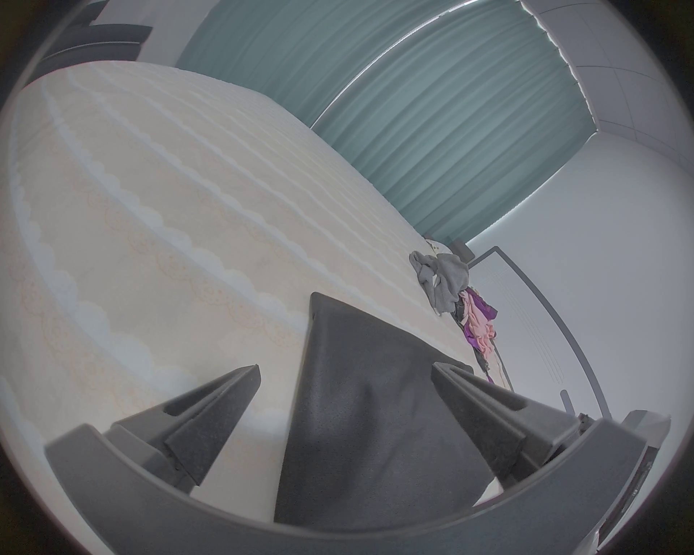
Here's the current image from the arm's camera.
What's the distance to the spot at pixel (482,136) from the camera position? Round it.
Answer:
105 cm
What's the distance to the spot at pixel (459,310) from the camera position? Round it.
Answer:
58 cm
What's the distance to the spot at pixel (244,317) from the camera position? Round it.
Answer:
12 cm
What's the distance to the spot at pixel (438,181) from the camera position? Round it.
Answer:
136 cm
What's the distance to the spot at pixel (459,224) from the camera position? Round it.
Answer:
157 cm
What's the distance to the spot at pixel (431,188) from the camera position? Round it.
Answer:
140 cm
